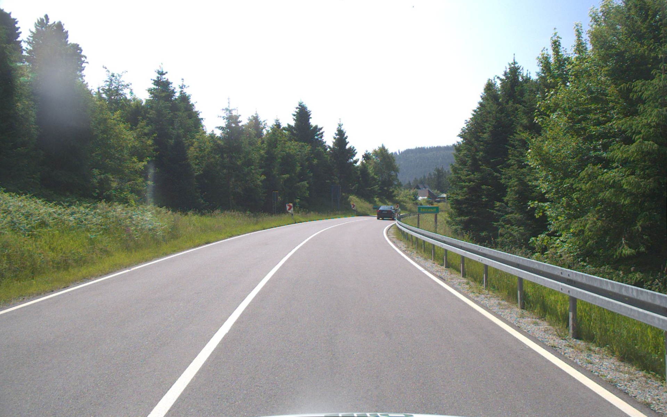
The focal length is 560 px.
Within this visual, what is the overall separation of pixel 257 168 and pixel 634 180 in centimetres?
4557

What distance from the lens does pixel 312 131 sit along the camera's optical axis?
257 ft

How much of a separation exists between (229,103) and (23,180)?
27.3 meters

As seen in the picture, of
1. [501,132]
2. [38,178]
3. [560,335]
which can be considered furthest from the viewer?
[501,132]

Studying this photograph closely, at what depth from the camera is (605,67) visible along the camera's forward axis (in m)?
15.8

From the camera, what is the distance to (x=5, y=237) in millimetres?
13134

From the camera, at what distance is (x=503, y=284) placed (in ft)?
32.7

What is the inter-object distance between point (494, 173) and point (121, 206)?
74.4 ft

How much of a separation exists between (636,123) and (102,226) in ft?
54.9

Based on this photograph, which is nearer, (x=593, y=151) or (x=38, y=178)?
(x=593, y=151)

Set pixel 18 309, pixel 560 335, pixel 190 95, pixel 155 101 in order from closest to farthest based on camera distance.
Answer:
pixel 560 335 → pixel 18 309 → pixel 155 101 → pixel 190 95

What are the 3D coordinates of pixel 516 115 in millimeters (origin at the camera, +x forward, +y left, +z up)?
(39568, -12523, 6047)

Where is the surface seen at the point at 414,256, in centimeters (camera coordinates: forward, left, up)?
(1780, -239, -154)

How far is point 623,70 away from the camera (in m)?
15.6

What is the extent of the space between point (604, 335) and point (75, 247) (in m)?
14.0

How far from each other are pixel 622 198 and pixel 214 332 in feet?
34.8

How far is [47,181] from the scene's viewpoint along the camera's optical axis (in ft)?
79.0

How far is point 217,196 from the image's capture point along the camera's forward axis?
44985 millimetres

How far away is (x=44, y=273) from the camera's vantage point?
44.5 ft

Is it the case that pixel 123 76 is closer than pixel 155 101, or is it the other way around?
pixel 155 101

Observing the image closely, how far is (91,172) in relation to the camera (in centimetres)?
2426

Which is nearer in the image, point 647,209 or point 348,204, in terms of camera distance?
point 647,209

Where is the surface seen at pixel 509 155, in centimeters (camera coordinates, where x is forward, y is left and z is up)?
(3635, -1108, 305)
